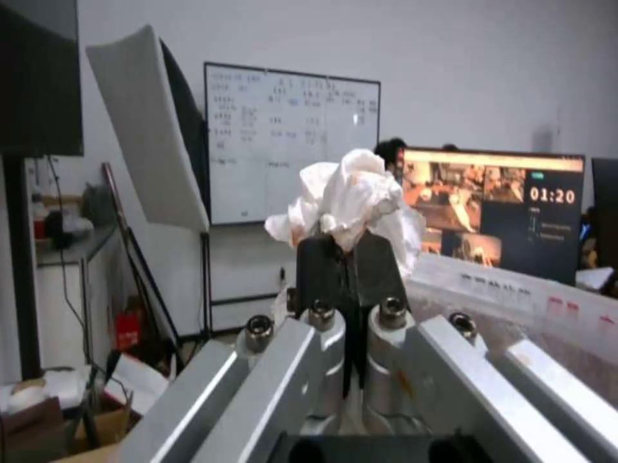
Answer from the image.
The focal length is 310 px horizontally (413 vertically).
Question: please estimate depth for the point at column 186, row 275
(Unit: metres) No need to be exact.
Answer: about 2.7 metres

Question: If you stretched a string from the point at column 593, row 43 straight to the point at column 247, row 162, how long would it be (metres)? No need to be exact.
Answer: about 4.1 metres

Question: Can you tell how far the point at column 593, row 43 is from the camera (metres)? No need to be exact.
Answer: about 3.6 metres

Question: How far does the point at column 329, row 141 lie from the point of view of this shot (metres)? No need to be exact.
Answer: about 2.8 metres

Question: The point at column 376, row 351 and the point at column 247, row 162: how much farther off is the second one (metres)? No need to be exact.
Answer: about 2.5 metres

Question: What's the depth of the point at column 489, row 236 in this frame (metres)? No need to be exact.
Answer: about 1.1 metres

